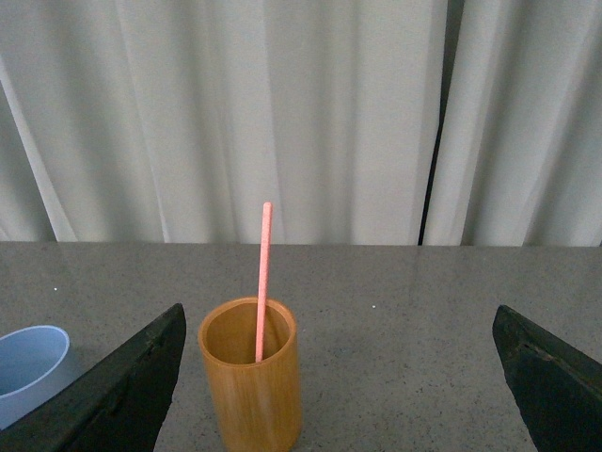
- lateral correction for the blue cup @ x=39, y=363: left
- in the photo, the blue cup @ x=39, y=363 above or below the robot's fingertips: below
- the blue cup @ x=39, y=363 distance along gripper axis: 0.165 metres
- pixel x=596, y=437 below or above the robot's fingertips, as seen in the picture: below
